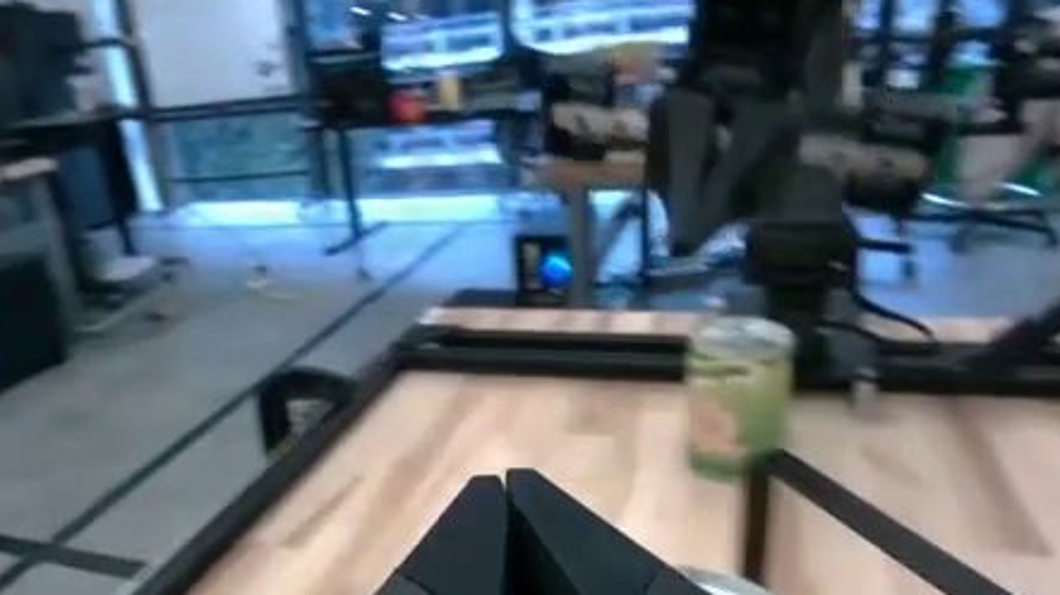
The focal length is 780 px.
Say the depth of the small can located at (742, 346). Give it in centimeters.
~52.5 centimeters.

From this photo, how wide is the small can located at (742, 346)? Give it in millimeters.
~67 millimeters.

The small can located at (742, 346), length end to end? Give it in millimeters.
~111 millimeters.

